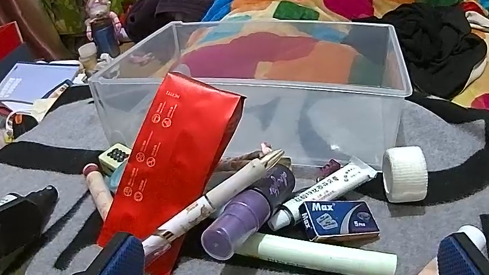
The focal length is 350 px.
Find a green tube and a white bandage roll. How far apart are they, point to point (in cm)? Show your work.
Green tube: at (324, 256), depth ~ 19.0 cm
White bandage roll: at (404, 173), depth ~ 22.1 cm
Difference across the image ~ 7.1 cm
Depth difference = 22.1 - 19.0 = 3.1 cm
Total distance = sqrt(difference across the image**2 + depth difference**2) = sqrt(7.1**2 + 3.1**2) = 7.7 cm
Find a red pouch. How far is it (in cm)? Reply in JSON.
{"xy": [171, 159], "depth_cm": 20.9}
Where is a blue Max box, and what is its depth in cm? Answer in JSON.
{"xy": [338, 219], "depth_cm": 21.2}
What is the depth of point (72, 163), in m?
0.290
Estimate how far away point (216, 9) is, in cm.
87.5
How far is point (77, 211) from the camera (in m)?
0.238
